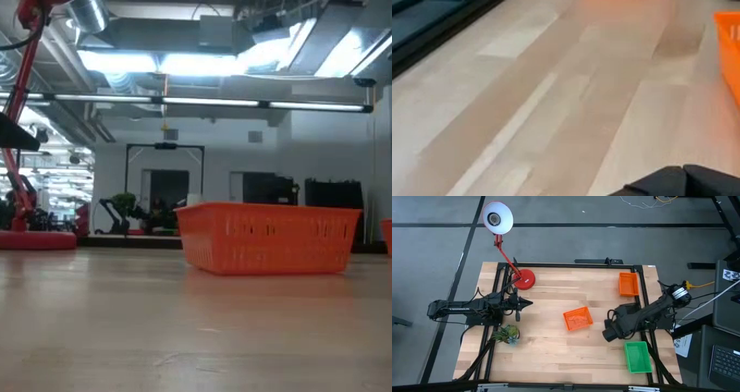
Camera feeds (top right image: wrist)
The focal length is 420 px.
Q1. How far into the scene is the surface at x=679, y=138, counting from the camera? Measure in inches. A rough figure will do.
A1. 13 inches

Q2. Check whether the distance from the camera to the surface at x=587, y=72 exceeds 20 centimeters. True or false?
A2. True

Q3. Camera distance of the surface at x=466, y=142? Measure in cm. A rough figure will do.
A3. 36 centimeters

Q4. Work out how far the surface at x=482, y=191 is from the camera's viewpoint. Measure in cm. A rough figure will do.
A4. 31 centimeters

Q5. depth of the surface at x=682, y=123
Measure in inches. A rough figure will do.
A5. 14 inches

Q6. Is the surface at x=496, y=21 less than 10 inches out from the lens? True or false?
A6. False

